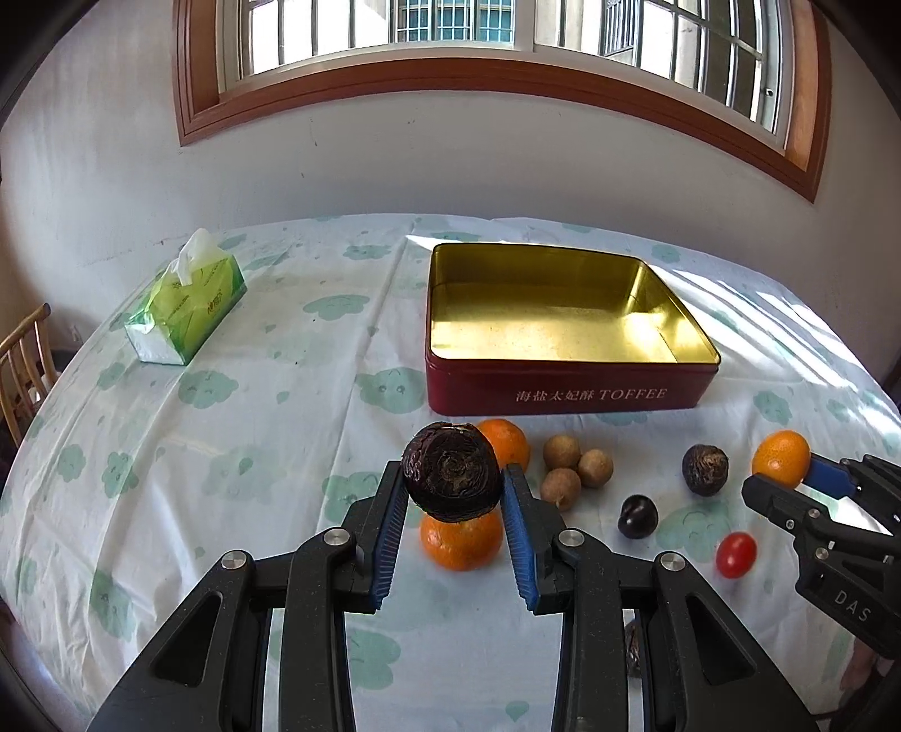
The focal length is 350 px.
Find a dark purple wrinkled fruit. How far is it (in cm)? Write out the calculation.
Position in the image: (449, 466)
Edge pixels: (434, 422), (466, 520)
Apparent size = √((466 - 434)² + (520 - 422)²) = 103 px
Actual size ≈ 3.5 cm
Depth = focal length × actual size / apparent size = 350 × 3.5 / 103 = 11.9 cm
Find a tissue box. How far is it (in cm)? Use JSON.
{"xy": [201, 285], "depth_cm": 28.6}
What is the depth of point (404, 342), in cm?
29.5
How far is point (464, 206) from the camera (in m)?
0.616
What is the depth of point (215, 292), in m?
0.298
